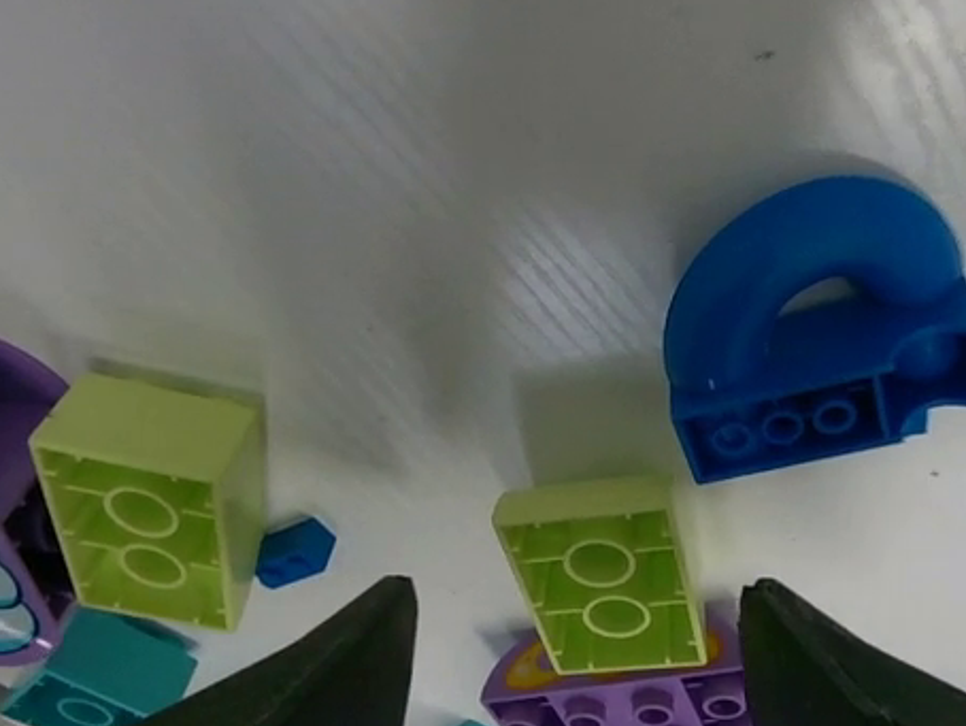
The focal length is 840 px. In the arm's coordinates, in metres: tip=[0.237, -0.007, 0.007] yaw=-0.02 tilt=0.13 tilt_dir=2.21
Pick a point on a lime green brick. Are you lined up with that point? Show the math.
Lime green brick: pixel (152, 469)
Spot straight below the gripper: (577, 567)
Error right in the picture: about -0.071 m
Error up in the picture: about 0.023 m
Picture right, in the arm's axes = (cos(yaw), sin(yaw)) = (cos(-0.02), sin(-0.02)) = (1.000, -0.020)
Picture up, in the arm's axes = (-sin(yaw), cos(yaw)) = (0.020, 1.000)
Move = error right * picture right + error up * picture up = -0.071 * (1.000, -0.020) + 0.023 * (0.020, 1.000) = (-0.071, 0.024) m
New position = tip + move = (0.237, -0.007) + (-0.071, 0.024) = (0.166, 0.017) m
Length of the move = sqrt((-0.071)^2 + 0.024^2) = 0.075 m
Lined up (within 0.02 m)? 0.075 >= 0.02, so no
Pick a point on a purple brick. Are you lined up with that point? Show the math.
Purple brick: pixel (558, 718)
Spot straight below the gripper: (577, 567)
Error right in the picture: about -0.006 m
Error up in the picture: about -0.062 m
Picture right, in the arm's axes = (cos(yaw), sin(yaw)) = (cos(-0.02), sin(-0.02)) = (1.000, -0.020)
Picture up, in the arm's axes = (-sin(yaw), cos(yaw)) = (0.020, 1.000)
Move = error right * picture right + error up * picture up = -0.006 * (1.000, -0.020) + (-0.062) * (0.020, 1.000) = (-0.007, -0.062) m
New position = tip + move = (0.237, -0.007) + (-0.007, -0.062) = (0.230, -0.069) m
Length of the move = sqrt((-0.007)^2 + (-0.062)^2) = 0.062 m
Lined up (within 0.02 m)? 0.062 >= 0.02, so no
